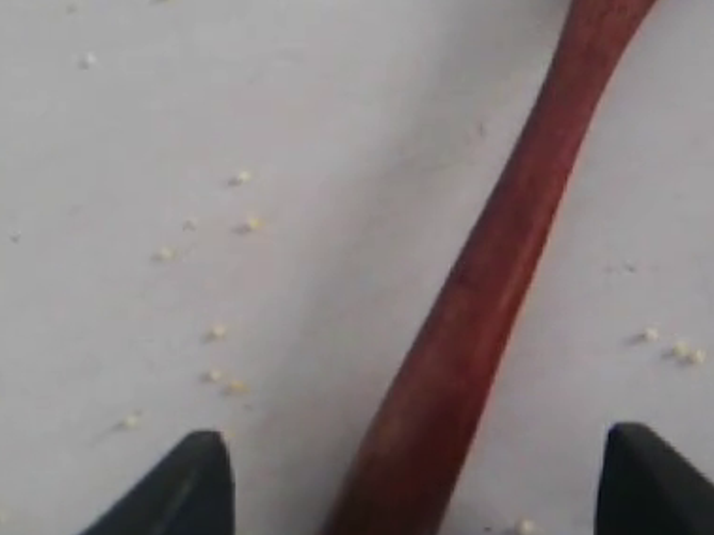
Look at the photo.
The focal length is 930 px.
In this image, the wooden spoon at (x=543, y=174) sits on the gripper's right.
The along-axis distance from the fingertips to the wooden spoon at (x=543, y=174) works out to 29 mm.
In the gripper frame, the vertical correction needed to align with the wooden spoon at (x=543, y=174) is 35 mm up.
